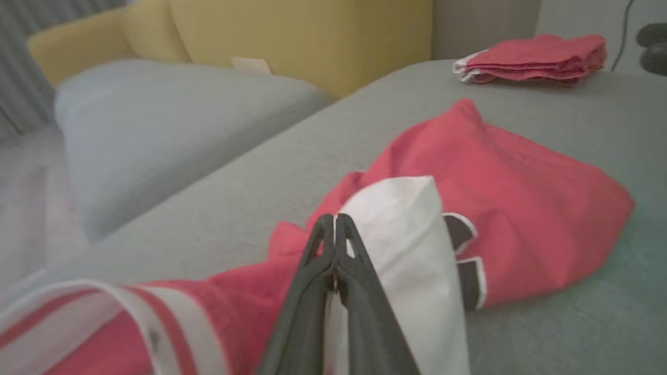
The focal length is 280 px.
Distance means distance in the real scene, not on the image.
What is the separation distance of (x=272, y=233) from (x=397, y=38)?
0.619 m

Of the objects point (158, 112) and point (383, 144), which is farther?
point (158, 112)

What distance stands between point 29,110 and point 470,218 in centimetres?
379.1

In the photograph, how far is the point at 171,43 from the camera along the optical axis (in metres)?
1.368

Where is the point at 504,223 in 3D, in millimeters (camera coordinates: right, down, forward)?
(97, 20, 154)

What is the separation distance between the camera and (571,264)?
14.9 cm

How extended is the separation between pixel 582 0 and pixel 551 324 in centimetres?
95.4

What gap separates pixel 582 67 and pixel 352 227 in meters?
0.385

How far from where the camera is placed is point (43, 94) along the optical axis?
2495 millimetres

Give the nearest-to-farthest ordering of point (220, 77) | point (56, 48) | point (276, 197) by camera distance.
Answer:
point (276, 197) < point (220, 77) < point (56, 48)

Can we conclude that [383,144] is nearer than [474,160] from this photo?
No

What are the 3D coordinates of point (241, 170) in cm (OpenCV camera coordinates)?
(-10.8, -2.0, 32.5)

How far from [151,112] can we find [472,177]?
2.267ft

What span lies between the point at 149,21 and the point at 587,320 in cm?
194.4

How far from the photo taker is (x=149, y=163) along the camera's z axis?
477 millimetres

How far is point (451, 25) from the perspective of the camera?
2.366ft

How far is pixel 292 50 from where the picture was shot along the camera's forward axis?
745 millimetres

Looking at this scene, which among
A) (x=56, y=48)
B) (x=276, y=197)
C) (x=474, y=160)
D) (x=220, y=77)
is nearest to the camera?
(x=474, y=160)

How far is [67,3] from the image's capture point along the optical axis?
2.416 m

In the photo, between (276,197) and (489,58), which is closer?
(276,197)

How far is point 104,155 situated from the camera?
52.0 cm

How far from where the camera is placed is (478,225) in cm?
15.6

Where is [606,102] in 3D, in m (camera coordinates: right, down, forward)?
(0.314, -0.098, 0.306)
